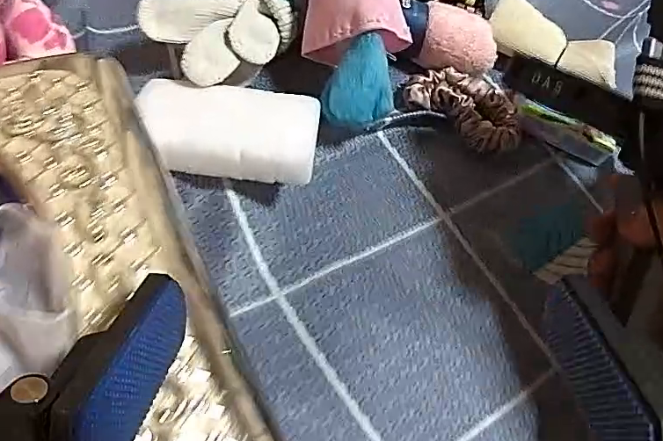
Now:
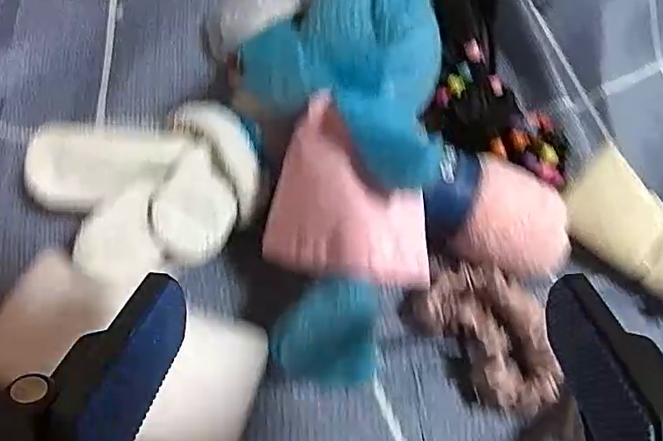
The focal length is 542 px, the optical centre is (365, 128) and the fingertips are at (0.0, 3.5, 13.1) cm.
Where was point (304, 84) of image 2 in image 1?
out of view
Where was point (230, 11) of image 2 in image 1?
out of view
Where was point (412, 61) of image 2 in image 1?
out of view
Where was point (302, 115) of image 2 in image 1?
out of view
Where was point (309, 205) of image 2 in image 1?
[333, 6]
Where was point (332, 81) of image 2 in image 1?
out of view
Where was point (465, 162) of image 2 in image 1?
[416, 2]
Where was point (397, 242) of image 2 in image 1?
[392, 16]
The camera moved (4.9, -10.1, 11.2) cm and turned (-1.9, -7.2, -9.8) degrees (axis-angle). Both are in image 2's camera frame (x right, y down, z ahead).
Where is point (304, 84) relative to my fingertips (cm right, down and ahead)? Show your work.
Same point in image 1: out of view, so can't triangulate
Estimated depth ≈ 17.6 cm
Right of the camera = (x - centre x) · depth / focal length = (304 - 365) · 17.6 / 542 = -2.0 cm
Down from the camera = (y - centre y) · depth / focal length = (84 - 128) · 17.6 / 542 = -1.4 cm
From the fingertips = (right, down, depth) - fingertips = (-2.0, -1.4, 17.6) - (0.0, 3.5, 13.1) = (-2.0, -4.9, 4.5) cm
If I closed now, would that point be between the fingertips? no
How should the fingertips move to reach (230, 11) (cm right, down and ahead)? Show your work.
Same point in image 1: out of view, so can't triangulate
Estimated depth ≈ 25.4 cm
Right of the camera ≈ -6.5 cm
Down from the camera ≈ -5.7 cm
From the fingertips = (right, down, depth) - fingertips = (-6.5, -5.7, 25.4) - (0.0, 3.5, 13.1) = (-6.5, -9.2, 12.3) cm
If I closed now, would that point be between the fingertips? no
